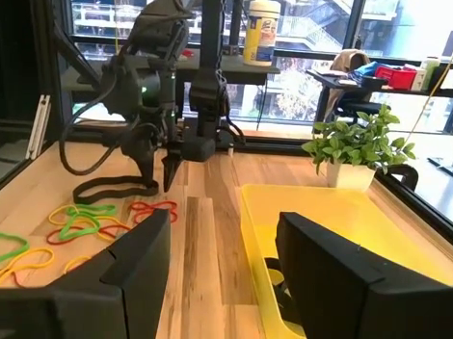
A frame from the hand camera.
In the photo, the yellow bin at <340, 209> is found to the right of the gripper.
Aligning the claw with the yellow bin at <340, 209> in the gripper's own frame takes 0.208 m right and 0.172 m down.
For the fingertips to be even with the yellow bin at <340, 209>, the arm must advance 0.326 m.
